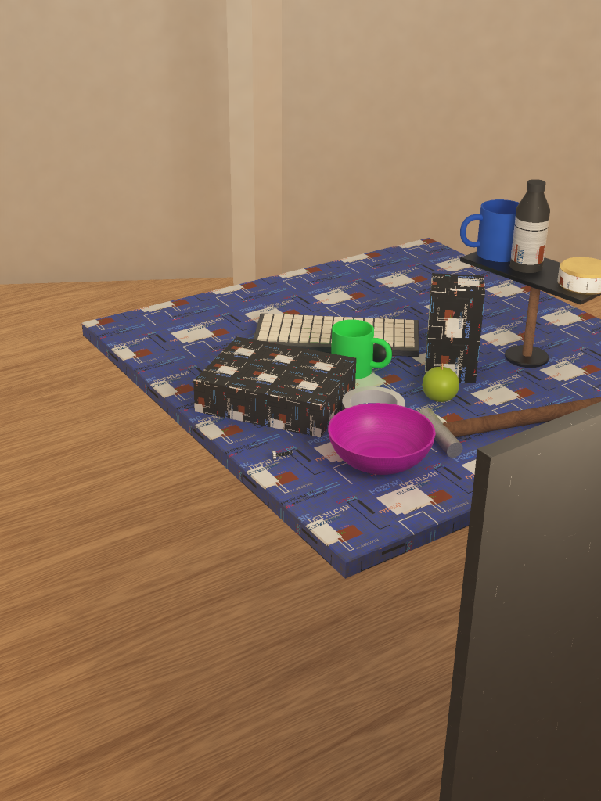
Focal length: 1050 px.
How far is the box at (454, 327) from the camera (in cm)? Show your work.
Actual size ≈ 16.1 cm
Edges: (451, 369), (459, 274)
Size in the image = √((459 - 451)² + (369 - 274)²) = 95 px
Depth = focal length × actual size / size in the image = 1050 × 16.1 / 95 = 177.9 cm
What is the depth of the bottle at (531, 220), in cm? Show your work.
Actual size ≈ 15.6 cm
Edges: (525, 272), (537, 179)
Size in the image = √((537 - 525)² + (272 - 179)²) = 94 px
Depth = focal length × actual size / size in the image = 1050 × 15.6 / 94 = 174.3 cm
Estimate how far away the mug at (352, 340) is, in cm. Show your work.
Actual size ≈ 10.8 cm
Edges: (336, 323), (378, 368)
Size in the image = √((378 - 336)² + (368 - 323)²) = 62 px
Depth = focal length × actual size / size in the image = 1050 × 10.8 / 62 = 182.9 cm
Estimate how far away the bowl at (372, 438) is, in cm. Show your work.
Actual size ≈ 15.5 cm
Edges: (329, 438), (433, 438)
Size in the image = 433 - 329 = 104 px
Depth = focal length × actual size / size in the image = 1050 × 15.5 / 104 = 156.5 cm
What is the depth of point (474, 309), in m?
1.72
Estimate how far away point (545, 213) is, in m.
1.73
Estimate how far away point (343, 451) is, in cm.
150.5
